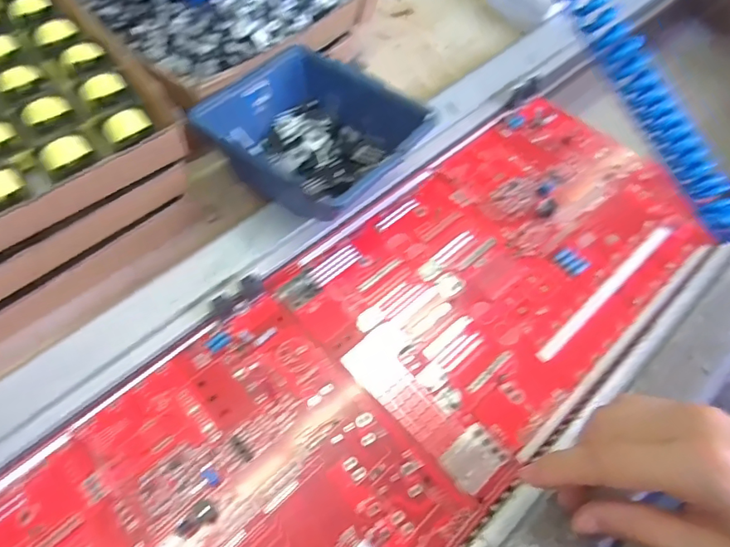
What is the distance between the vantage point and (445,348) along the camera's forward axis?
0.34m

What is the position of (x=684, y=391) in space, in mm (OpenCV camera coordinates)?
(191, 71, 317)

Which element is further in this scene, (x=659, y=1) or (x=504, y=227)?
(x=659, y=1)

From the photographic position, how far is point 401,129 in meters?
0.38

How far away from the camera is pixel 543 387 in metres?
0.33

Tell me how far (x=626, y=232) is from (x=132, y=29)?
0.42 metres

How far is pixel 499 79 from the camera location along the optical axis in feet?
1.67

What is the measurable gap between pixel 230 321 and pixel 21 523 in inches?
6.24

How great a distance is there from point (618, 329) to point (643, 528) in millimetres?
150

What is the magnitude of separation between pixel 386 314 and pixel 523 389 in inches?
3.86

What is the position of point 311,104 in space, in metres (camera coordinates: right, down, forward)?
(-0.044, -0.139, 0.409)

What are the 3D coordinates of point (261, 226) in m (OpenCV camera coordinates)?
(-0.076, -0.034, 0.364)

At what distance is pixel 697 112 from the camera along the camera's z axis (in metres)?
0.77

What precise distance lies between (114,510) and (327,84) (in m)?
0.33

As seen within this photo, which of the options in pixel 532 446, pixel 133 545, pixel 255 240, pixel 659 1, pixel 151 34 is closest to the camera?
pixel 133 545

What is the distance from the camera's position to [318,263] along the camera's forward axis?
36.4 cm

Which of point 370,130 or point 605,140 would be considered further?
point 605,140

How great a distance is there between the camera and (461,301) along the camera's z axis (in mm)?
355

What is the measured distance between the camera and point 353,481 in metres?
0.29

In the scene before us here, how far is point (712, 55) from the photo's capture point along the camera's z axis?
2.448ft

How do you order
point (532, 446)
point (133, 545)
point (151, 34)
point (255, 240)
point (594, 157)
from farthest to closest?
point (594, 157), point (151, 34), point (255, 240), point (532, 446), point (133, 545)

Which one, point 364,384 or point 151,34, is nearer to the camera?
point 364,384

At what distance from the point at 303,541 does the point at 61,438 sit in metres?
0.15
